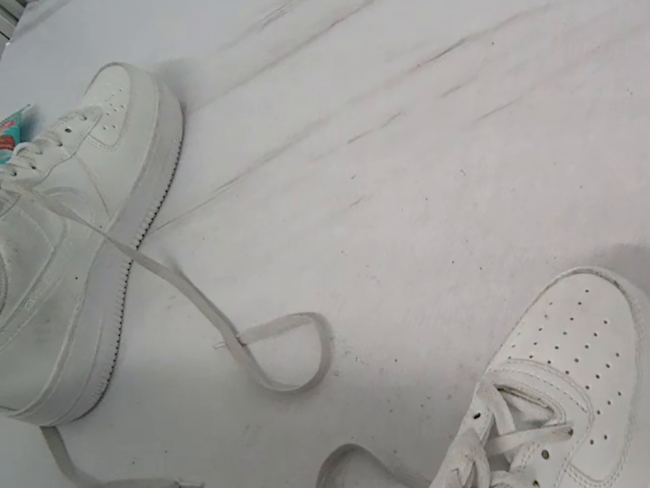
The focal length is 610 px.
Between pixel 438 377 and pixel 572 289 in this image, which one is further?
pixel 438 377

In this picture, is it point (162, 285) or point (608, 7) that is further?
point (162, 285)

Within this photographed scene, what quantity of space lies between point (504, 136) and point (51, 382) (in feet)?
1.142

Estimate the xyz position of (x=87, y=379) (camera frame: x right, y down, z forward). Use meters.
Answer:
(-0.164, 0.095, 0.498)

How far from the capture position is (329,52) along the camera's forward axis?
0.538m

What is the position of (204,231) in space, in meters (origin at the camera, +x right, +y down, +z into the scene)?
(-0.086, -0.005, 0.527)

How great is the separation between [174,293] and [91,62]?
0.314 meters

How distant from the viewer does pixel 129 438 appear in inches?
18.68

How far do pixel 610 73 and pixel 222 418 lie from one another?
13.14 inches

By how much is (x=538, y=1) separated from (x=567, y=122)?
10.5cm

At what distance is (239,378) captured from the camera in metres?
0.442

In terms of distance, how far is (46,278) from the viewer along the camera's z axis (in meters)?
0.486

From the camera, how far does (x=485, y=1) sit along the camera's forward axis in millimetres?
468

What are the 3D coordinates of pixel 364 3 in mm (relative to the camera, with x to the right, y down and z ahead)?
(38, -180, 543)

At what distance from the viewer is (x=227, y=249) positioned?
504mm

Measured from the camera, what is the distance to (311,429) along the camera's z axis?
38.9cm

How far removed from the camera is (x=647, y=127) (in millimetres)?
345

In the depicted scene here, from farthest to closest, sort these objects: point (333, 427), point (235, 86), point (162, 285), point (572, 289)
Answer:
point (235, 86), point (162, 285), point (333, 427), point (572, 289)

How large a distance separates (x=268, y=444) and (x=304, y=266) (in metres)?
0.118

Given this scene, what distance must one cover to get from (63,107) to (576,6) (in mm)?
515

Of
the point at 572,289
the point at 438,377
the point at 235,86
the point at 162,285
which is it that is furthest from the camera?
the point at 235,86

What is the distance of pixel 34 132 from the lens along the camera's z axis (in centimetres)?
73.0

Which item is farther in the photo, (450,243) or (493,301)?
(450,243)
